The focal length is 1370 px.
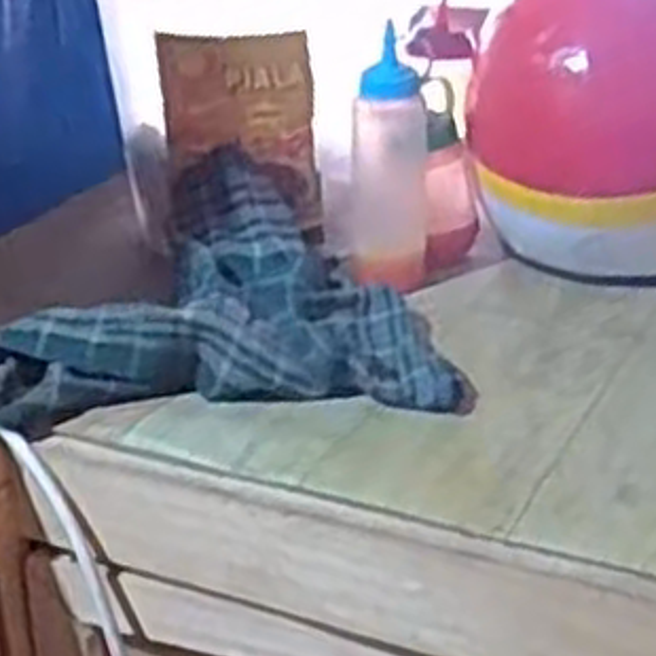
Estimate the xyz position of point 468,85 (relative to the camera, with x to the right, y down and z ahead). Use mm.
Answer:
(110, -189, 1089)

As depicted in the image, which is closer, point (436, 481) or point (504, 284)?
point (436, 481)

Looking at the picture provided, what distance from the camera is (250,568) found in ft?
2.672

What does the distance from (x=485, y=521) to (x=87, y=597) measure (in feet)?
0.894

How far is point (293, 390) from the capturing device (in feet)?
2.893

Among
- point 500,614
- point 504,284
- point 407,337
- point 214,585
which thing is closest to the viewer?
point 500,614

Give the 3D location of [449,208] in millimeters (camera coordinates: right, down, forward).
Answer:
(98, -96, 1113)

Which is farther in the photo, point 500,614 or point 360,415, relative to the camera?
point 360,415

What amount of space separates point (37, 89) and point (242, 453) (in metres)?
0.626

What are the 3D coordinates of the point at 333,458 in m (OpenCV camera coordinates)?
(0.003, 0.078, 0.819)

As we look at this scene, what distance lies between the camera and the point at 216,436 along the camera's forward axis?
33.32 inches

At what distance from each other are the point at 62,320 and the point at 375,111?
0.954ft

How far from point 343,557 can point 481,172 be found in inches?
15.66

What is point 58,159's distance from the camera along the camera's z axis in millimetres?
1348

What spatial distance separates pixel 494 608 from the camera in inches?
29.06

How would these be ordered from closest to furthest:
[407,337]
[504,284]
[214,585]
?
[214,585] < [407,337] < [504,284]

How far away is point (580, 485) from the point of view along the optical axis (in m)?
0.782

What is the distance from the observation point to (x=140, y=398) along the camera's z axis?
88.4 centimetres

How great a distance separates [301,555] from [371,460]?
73 mm

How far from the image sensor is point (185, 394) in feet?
2.911

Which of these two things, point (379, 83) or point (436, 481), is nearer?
point (436, 481)

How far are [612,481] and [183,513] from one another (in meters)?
0.253

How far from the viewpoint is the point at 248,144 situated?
1046 mm
